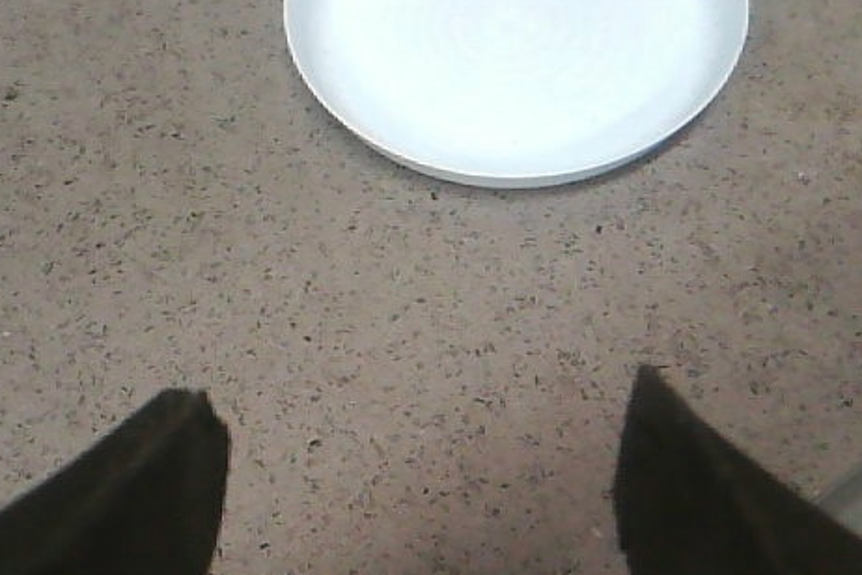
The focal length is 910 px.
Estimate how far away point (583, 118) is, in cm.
35.2
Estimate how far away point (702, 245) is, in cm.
32.5
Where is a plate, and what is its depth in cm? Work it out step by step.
Position in the image: (514, 14)
Endpoints: (284, 14), (747, 14)
Apparent size = 747 − 284 = 463 px
Actual size ≈ 18.2 cm
Depth = focal length × actual size ÷ apparent size = 910 × 18.2 ÷ 463 = 35.8 cm
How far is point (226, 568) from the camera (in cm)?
27.7
